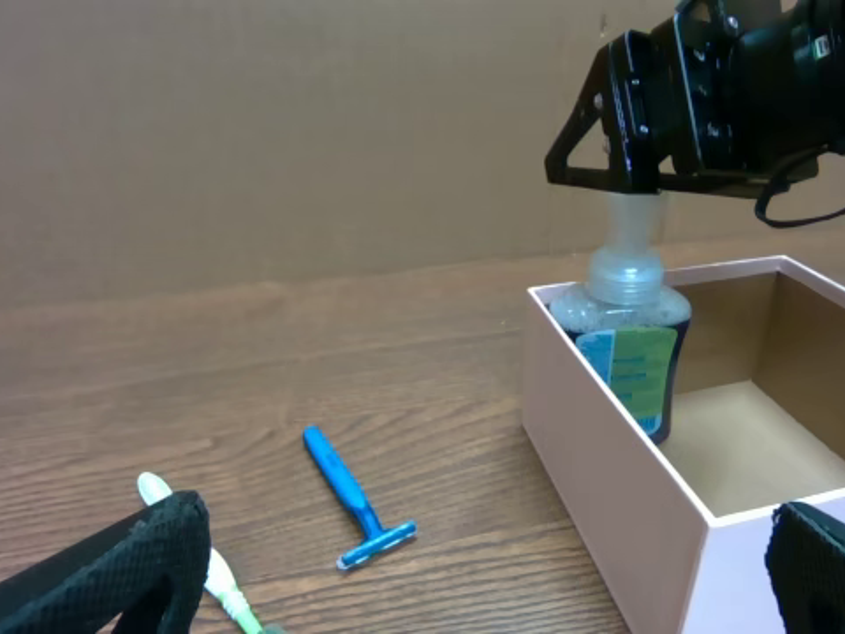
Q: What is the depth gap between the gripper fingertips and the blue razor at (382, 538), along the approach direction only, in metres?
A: Around 0.144 m
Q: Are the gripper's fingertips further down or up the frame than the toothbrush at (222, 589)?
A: Up
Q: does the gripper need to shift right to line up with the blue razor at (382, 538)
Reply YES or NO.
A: NO
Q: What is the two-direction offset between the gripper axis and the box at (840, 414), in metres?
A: Right: 0.222 m / down: 0.142 m
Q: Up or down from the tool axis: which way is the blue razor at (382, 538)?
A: Down
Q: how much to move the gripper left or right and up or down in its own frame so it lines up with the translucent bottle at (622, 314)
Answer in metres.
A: Right: 0.070 m / down: 0.062 m
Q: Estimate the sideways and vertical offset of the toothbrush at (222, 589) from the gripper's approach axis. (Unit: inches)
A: Left: 5.0 in / down: 6.3 in
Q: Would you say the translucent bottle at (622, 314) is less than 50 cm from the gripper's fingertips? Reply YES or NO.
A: YES
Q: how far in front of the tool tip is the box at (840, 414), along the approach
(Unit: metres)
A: Around 0.228 m
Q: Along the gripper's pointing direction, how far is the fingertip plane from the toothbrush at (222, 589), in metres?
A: Around 0.113 m
